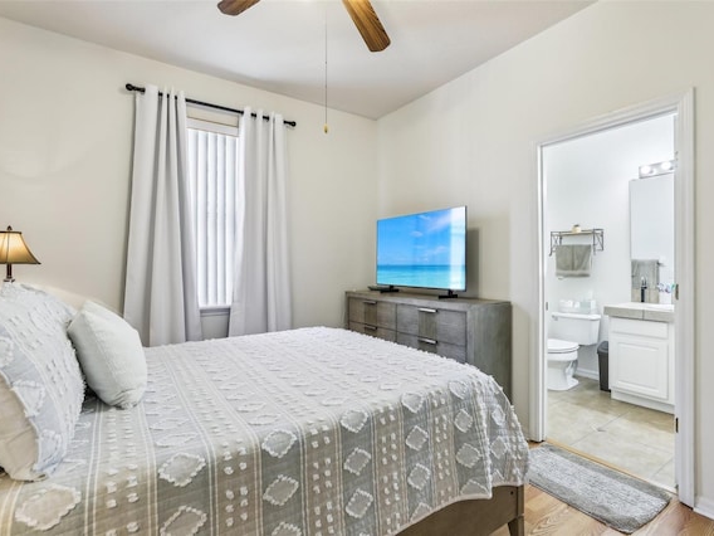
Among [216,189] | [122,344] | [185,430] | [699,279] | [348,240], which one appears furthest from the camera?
[348,240]

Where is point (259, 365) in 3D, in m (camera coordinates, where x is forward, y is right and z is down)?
(1.84, -0.47, 0.47)

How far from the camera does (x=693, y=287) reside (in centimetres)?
189

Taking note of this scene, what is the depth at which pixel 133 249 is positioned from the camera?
9.43ft

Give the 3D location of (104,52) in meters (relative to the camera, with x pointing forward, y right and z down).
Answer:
(2.85, -1.86, -1.59)

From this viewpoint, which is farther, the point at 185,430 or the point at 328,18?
the point at 328,18

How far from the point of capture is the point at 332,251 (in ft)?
12.9

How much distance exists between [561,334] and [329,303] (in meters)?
2.53

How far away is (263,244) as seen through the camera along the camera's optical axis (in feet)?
11.2

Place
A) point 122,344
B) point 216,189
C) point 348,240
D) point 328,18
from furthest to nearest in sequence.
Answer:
point 348,240
point 216,189
point 328,18
point 122,344

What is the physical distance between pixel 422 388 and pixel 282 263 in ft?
7.49

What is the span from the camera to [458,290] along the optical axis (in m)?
2.90

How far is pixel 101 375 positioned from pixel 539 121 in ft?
9.43

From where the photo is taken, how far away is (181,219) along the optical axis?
3.07 m

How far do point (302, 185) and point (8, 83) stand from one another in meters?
2.16

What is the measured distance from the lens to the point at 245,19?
2490 mm

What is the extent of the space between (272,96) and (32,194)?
6.64 ft

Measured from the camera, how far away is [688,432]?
1899 millimetres

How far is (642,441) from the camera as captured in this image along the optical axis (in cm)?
260

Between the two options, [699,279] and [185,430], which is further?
[699,279]

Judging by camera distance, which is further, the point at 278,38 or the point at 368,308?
the point at 368,308

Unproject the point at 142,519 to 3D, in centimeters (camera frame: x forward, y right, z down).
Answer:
(90, -50, 58)

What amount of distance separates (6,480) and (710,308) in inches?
108
